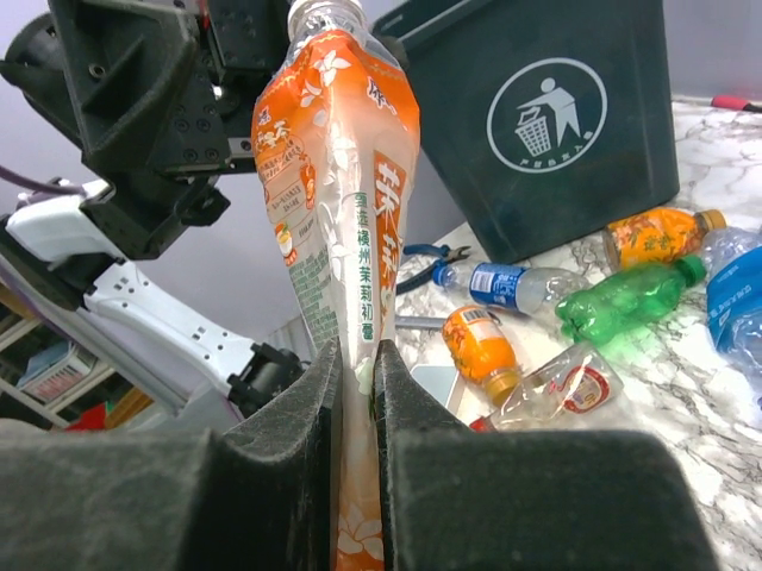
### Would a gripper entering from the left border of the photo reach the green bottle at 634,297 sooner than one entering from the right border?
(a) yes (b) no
b

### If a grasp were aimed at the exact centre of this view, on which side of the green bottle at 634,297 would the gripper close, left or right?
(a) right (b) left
b

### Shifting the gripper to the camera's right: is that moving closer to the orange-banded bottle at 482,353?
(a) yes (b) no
a

